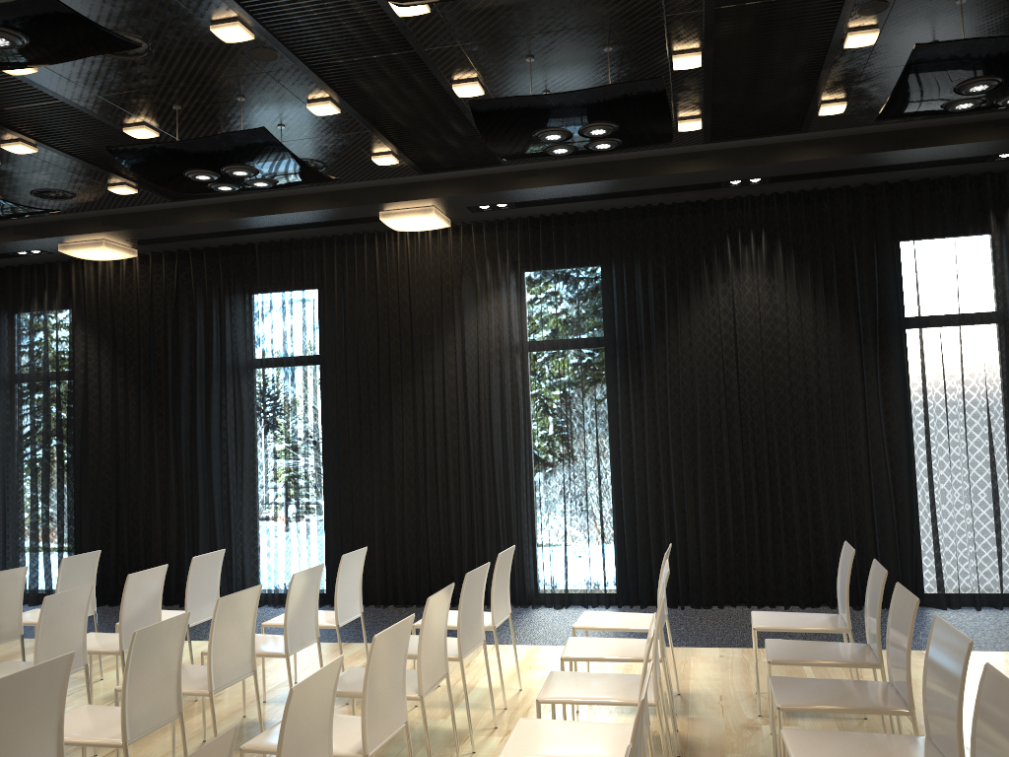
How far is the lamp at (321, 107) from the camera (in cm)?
551.6
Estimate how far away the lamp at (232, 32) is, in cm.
444.7
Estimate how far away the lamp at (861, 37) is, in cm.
482.3
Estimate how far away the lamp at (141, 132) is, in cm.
580.0
